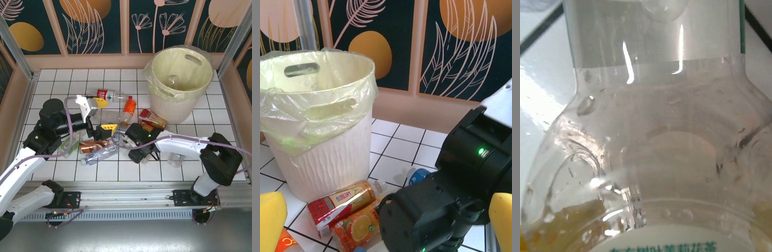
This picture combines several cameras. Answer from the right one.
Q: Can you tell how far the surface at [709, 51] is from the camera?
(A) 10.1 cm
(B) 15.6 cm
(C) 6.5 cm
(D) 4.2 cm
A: (A)
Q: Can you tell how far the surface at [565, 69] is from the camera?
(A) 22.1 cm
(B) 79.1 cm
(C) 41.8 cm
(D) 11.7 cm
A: (D)
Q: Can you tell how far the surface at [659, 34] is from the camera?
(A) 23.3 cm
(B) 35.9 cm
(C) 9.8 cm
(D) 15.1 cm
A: (C)
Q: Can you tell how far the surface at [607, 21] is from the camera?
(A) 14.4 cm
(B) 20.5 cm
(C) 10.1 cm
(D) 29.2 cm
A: (C)
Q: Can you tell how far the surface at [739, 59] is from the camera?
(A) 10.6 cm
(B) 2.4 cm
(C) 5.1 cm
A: (A)
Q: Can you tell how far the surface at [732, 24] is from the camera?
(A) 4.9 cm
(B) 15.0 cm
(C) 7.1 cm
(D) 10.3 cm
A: (D)
